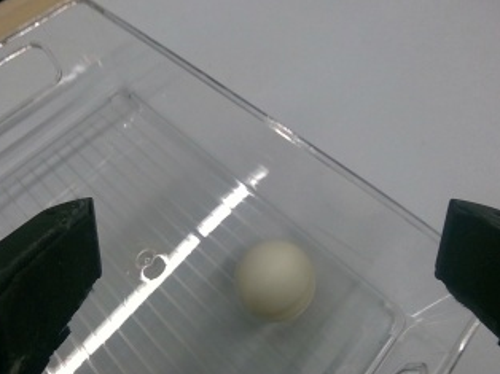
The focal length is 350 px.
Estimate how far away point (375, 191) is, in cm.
22.7
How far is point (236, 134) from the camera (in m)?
0.256
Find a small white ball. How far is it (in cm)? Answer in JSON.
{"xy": [276, 271], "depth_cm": 18.6}
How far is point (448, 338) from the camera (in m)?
0.185
